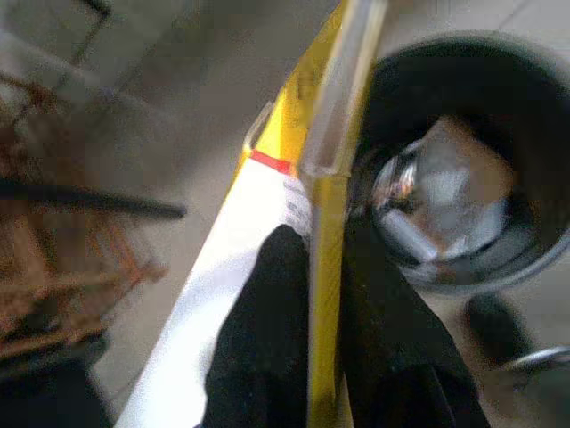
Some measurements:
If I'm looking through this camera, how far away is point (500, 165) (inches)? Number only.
18.9

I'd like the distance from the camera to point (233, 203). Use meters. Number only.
0.129

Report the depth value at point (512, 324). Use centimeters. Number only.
51.6

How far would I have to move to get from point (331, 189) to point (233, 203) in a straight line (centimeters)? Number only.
6.5

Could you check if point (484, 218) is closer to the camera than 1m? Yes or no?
Yes

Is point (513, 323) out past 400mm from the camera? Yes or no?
Yes

